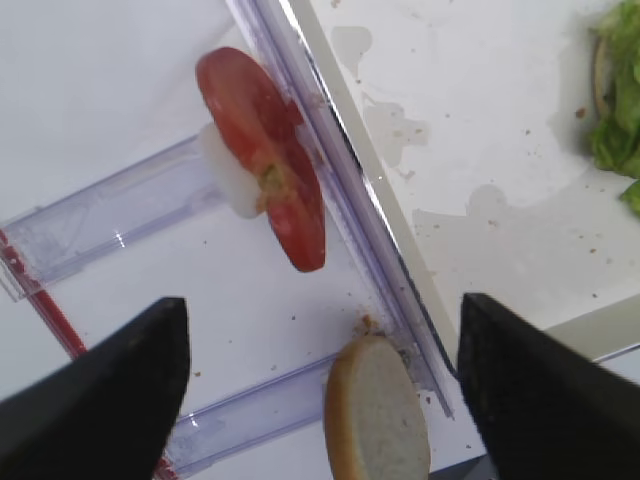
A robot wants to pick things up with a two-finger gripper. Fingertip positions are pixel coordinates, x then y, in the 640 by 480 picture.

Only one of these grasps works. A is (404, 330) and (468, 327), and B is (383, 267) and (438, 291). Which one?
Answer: A

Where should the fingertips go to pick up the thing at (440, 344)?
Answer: [[389, 291], [435, 271]]

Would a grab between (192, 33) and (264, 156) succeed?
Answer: No

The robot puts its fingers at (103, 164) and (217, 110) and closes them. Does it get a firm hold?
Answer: No

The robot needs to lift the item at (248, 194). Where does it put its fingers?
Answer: [[195, 192], [324, 127]]

